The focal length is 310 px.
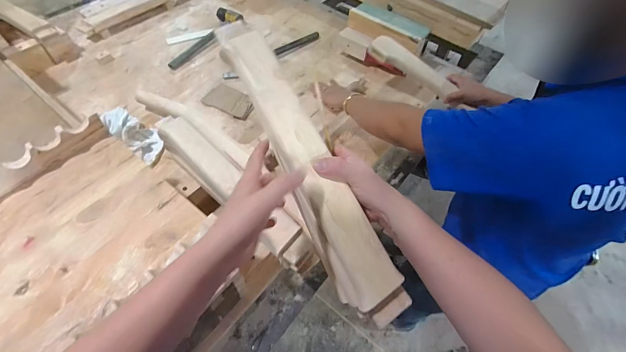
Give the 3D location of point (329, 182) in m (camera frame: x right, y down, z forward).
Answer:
(0.019, 0.007, 0.356)

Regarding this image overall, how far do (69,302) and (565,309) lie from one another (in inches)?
67.40

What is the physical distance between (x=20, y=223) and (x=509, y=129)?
740 mm

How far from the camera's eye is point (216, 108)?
88.7cm

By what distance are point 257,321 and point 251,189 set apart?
1.266ft

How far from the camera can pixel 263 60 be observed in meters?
0.38

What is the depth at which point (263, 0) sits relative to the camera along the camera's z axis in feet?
3.99

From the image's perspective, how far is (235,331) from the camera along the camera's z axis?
1.934 feet

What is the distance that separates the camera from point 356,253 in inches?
13.70

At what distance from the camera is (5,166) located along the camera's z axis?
49.0 cm

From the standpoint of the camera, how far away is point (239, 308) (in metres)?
0.58

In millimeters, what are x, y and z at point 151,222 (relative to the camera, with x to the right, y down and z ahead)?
(-259, 75, 497)

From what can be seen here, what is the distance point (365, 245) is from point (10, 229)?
546 millimetres

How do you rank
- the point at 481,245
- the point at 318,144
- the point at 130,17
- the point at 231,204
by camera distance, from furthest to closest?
the point at 130,17 > the point at 481,245 > the point at 318,144 > the point at 231,204

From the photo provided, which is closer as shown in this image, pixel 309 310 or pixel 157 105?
pixel 157 105

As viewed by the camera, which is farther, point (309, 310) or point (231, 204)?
point (309, 310)

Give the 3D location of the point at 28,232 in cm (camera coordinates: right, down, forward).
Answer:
(-43.9, 8.7, 47.7)

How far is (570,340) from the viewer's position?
4.298 feet

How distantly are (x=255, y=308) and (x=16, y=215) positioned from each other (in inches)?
16.86

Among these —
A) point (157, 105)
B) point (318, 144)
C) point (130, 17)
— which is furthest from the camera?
point (130, 17)

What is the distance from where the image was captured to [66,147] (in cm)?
54.6

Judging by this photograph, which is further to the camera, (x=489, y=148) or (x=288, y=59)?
(x=288, y=59)

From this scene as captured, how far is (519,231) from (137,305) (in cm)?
54.5
